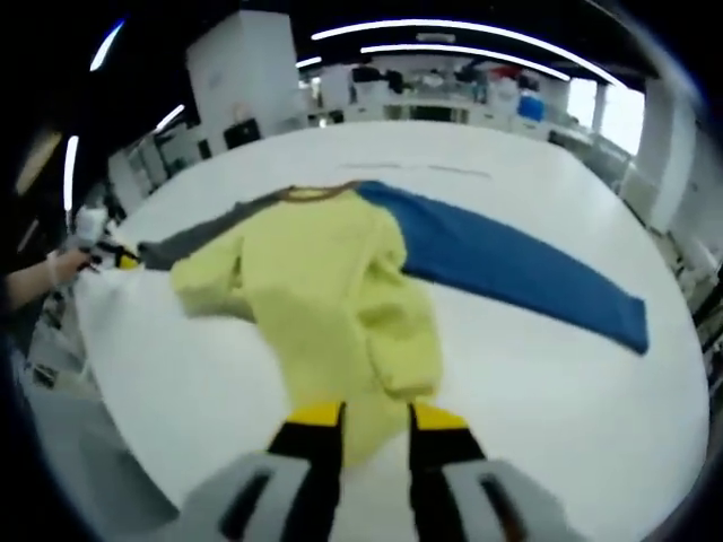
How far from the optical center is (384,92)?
1720 millimetres

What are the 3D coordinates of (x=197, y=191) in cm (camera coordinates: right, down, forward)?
(-58.0, -33.7, 57.6)

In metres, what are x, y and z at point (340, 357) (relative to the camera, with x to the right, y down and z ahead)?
(-0.022, 0.046, 0.163)

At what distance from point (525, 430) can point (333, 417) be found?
128 millimetres

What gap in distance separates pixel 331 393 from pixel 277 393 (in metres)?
0.044

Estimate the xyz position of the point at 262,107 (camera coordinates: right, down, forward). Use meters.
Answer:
(-1.206, -2.052, 1.817)

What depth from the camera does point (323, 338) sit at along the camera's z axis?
0.174m

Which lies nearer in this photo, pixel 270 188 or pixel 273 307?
pixel 273 307

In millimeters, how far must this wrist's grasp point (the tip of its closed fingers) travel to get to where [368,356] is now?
38

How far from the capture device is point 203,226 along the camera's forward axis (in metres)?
0.358

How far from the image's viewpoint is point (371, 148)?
20.19 inches

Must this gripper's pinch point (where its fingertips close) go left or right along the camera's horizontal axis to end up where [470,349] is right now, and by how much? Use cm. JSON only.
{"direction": "right", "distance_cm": 6.2}

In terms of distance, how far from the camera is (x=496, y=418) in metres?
0.126

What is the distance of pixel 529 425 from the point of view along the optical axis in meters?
0.116

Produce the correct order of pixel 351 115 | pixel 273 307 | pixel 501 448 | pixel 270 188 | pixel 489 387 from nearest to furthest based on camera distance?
pixel 501 448
pixel 489 387
pixel 273 307
pixel 270 188
pixel 351 115

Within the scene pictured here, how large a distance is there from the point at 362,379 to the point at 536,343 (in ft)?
0.460

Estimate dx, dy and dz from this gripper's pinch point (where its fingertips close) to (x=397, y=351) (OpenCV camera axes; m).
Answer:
(0.007, -0.013, 0.039)

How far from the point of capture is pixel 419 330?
0.584 feet

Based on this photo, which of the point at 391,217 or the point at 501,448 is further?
the point at 391,217

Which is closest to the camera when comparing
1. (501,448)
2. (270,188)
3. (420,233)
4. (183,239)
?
(501,448)

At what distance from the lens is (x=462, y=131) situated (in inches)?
25.25

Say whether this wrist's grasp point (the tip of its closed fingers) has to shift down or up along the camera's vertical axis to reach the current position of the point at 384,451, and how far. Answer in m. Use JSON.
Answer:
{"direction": "down", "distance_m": 0.043}

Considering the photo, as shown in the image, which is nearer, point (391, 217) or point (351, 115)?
point (391, 217)

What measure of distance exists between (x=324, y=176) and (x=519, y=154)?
1.718ft

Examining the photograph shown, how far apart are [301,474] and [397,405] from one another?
99 mm

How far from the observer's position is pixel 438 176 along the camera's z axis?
0.361m

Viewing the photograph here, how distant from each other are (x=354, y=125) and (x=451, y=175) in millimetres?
684
